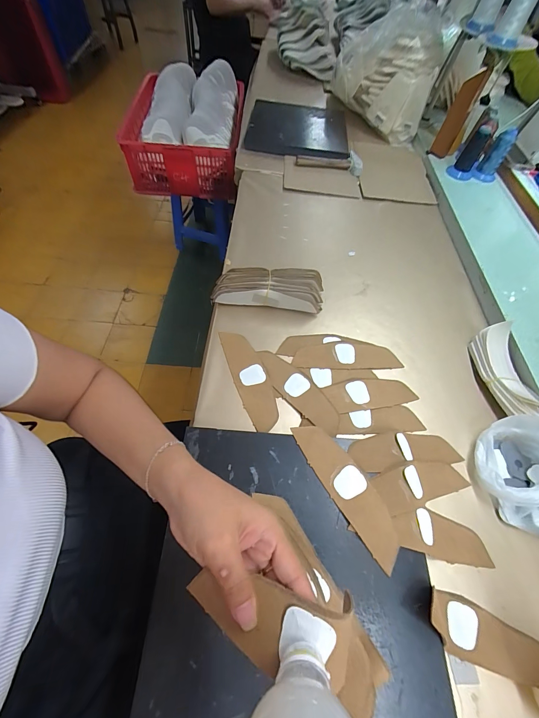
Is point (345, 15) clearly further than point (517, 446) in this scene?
Yes

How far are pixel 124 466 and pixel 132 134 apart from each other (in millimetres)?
1342

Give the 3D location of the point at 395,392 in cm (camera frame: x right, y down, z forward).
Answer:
(20.5, 5.5, 48.2)

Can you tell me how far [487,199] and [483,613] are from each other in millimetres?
983

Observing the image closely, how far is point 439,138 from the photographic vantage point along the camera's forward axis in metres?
0.825

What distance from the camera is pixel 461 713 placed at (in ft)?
0.973

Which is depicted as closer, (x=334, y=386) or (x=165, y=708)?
(x=165, y=708)

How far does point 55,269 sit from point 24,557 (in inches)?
69.37

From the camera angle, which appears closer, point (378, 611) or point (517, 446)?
point (378, 611)

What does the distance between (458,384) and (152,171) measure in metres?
1.200

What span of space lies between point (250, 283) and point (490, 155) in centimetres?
78.0

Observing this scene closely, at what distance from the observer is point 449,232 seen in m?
0.739

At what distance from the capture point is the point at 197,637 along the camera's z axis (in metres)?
0.295

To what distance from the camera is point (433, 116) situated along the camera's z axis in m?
1.001

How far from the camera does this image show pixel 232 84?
1231 millimetres

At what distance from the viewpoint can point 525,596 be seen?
1.153 feet

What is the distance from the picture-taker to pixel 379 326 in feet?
1.809

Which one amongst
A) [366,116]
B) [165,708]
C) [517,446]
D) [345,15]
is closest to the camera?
[165,708]

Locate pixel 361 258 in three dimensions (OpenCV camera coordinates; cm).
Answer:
(20.1, -21.9, 64.9)

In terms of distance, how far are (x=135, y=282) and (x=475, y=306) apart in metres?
1.540

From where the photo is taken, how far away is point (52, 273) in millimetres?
1548

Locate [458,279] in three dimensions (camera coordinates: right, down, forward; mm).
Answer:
(423, -178, 664)

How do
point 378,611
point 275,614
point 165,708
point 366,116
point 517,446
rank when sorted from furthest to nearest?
point 366,116
point 517,446
point 378,611
point 165,708
point 275,614
